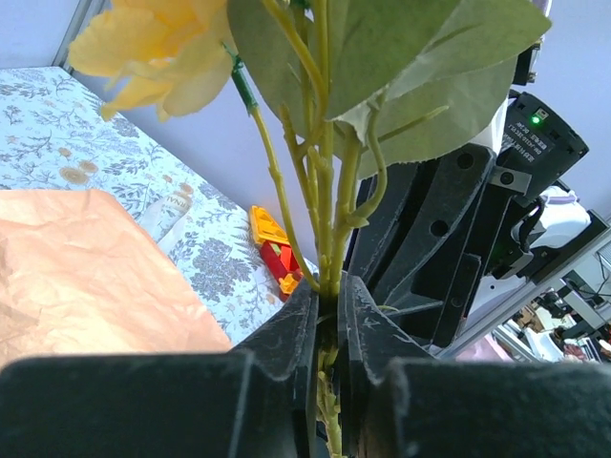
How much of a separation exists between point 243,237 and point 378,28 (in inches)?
29.17

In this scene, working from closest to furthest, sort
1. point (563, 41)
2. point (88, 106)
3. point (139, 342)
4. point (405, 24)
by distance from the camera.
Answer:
point (405, 24)
point (139, 342)
point (563, 41)
point (88, 106)

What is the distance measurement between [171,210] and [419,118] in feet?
2.23

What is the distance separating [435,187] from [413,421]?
15.9 centimetres

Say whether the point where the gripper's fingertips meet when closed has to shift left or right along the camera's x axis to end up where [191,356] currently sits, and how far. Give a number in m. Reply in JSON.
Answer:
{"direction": "left", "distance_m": 0.020}

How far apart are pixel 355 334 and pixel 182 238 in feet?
2.13

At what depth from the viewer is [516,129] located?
243mm

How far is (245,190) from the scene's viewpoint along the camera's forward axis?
2.968 feet

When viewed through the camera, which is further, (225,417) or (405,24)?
(405,24)

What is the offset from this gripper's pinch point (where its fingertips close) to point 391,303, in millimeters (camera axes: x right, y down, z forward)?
(27, 12, 25)

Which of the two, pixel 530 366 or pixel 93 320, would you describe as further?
pixel 93 320

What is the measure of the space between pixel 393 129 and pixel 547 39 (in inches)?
29.23

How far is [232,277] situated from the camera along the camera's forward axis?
707 mm

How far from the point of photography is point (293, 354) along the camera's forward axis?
77 mm

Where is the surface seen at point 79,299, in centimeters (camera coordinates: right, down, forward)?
(-25.1, 7.9, 47.7)

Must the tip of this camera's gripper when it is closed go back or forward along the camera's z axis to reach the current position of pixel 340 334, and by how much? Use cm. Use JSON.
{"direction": "back", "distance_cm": 5.8}

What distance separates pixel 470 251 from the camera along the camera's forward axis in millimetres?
201

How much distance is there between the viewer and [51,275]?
47.4 centimetres

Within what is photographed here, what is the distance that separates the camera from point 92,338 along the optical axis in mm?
462

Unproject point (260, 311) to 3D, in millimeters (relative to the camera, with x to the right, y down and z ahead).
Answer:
(-73, 137, 685)

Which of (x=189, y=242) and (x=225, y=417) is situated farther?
(x=189, y=242)

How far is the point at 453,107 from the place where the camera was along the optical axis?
10.7cm

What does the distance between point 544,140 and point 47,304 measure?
0.48m

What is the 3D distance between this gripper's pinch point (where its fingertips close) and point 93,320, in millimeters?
417

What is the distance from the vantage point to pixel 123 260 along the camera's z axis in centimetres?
55.8

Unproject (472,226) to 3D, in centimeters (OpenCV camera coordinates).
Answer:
(8.4, -0.1, 20.0)

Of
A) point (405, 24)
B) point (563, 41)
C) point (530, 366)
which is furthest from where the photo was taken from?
point (563, 41)
